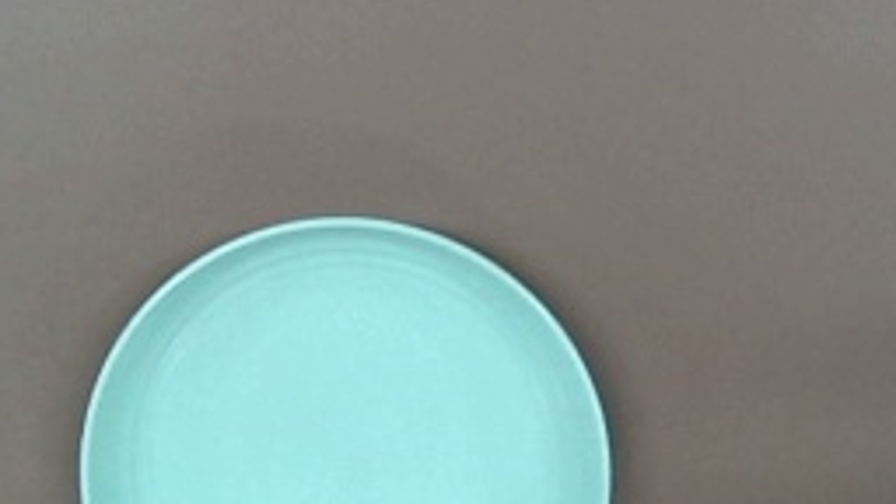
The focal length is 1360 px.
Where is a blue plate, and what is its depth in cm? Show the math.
Position in the image: (344, 432)
Endpoints: (82, 474), (607, 474)
Span in pixels = 607 − 82 = 525 px
True span ≈ 19.7 cm
Distance = focal length × true span ÷ span in pixels = 1360 × 19.7 ÷ 525 = 51.0 cm
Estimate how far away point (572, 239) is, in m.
0.522
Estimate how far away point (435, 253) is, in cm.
50.6
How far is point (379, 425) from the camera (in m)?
0.526
